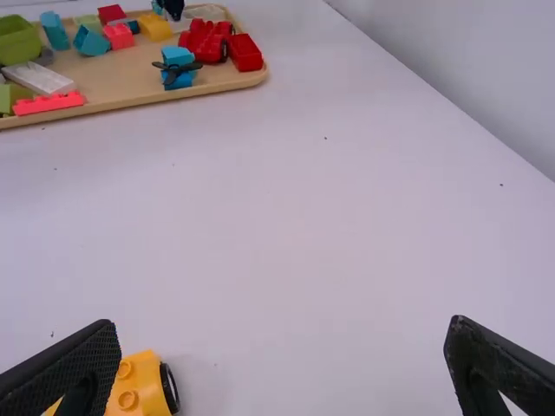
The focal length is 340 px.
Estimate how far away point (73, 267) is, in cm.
25.1
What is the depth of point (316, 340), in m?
0.220
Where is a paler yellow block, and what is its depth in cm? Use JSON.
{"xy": [154, 28], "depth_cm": 49.0}
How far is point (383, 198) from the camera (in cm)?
30.4
